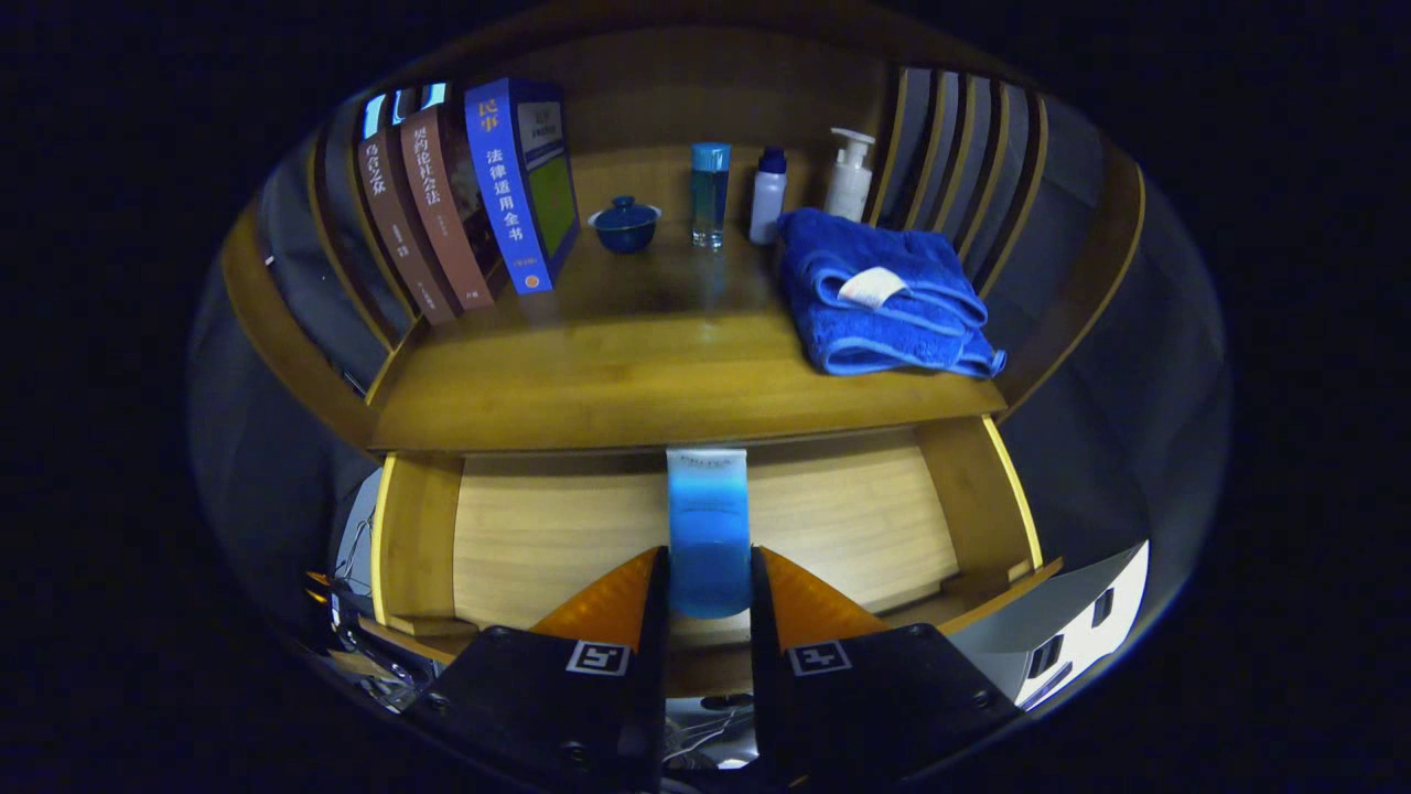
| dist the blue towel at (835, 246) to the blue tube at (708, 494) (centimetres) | 21 |
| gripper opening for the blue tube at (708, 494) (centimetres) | 3 |
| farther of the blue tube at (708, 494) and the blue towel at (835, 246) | blue towel |
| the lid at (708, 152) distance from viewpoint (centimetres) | 25 |
